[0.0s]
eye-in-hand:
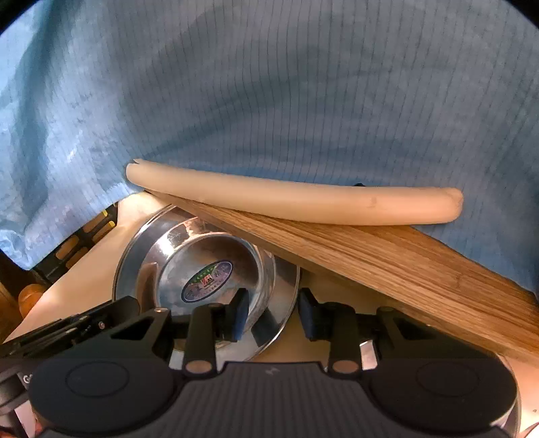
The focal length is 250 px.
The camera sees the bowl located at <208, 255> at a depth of 21.1 centimeters.
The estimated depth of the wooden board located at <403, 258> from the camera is 11.6 centimeters.
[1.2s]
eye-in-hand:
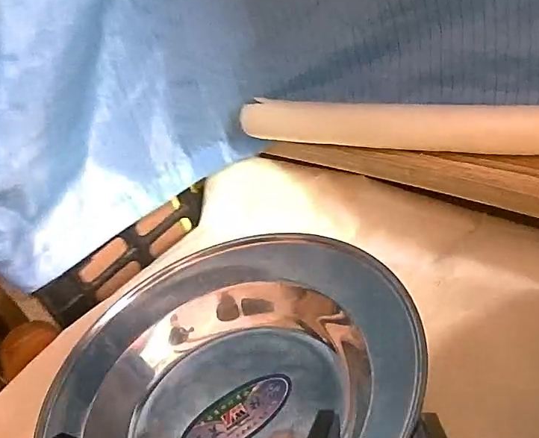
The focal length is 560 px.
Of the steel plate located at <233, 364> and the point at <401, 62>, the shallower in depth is the steel plate located at <233, 364>.
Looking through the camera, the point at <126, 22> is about 26.8 centimeters away.
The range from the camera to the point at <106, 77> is 28.5 centimeters.
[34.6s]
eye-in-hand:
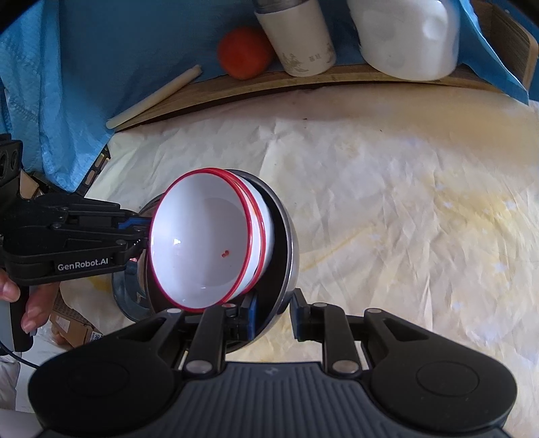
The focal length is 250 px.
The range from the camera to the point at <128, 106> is 38.4 centimeters.
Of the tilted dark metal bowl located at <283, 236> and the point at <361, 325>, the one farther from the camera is the tilted dark metal bowl located at <283, 236>.
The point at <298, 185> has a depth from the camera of 26.5 centimeters.
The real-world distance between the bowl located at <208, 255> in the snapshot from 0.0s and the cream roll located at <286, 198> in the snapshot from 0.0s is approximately 10.8 centimeters.
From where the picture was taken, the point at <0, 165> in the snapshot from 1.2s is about 25.1 centimeters away.
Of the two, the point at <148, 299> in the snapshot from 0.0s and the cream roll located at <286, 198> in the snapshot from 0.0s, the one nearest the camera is the cream roll located at <286, 198> in the snapshot from 0.0s.
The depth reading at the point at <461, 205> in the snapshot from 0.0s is 11.1 centimeters.
